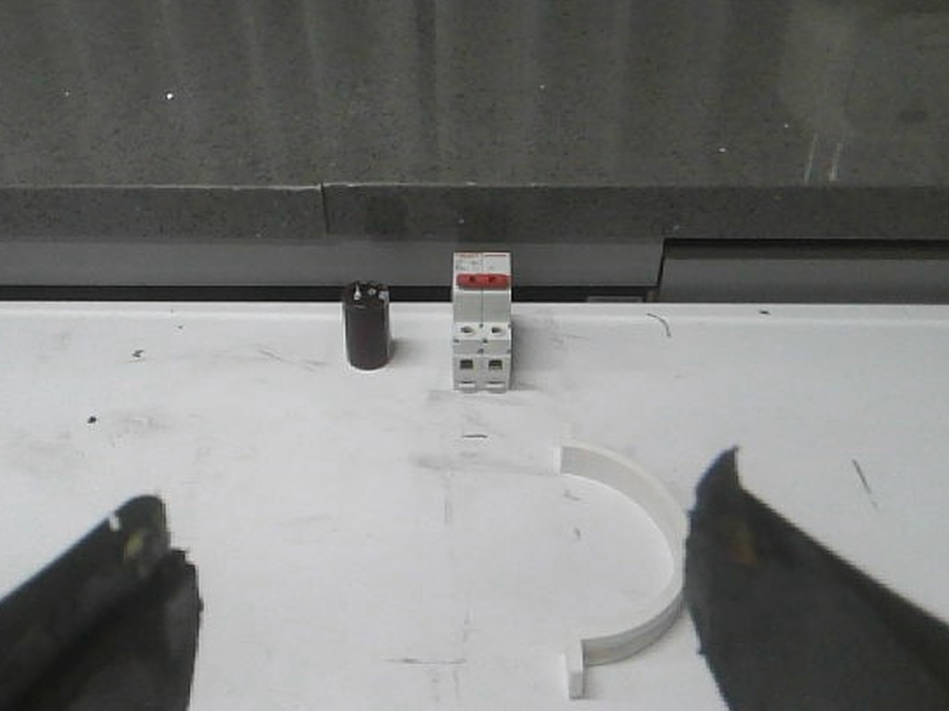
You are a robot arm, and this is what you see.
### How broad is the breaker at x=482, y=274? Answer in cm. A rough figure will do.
3 centimetres

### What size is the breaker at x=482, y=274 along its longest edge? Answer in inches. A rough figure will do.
3 inches

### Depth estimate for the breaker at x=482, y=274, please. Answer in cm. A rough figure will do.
51 centimetres

